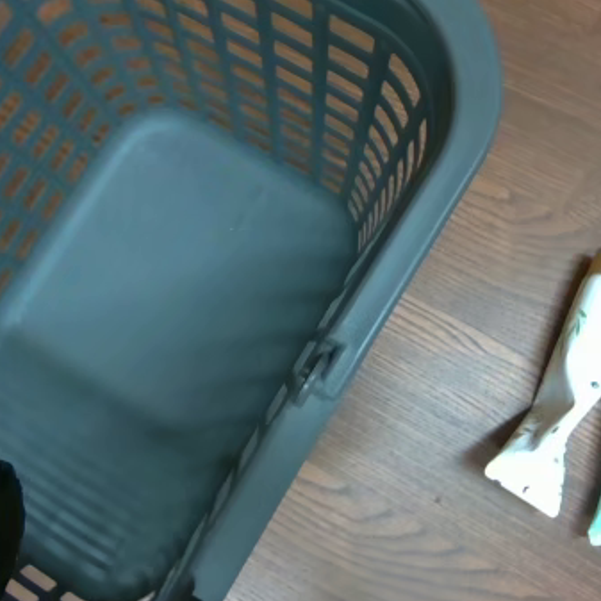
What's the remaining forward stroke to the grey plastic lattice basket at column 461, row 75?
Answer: 143 millimetres along the approach axis.
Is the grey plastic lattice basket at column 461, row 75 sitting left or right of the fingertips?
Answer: I'm going with right.
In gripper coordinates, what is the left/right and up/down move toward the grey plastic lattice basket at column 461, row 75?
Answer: Move 50 millimetres to the right and 51 millimetres up.
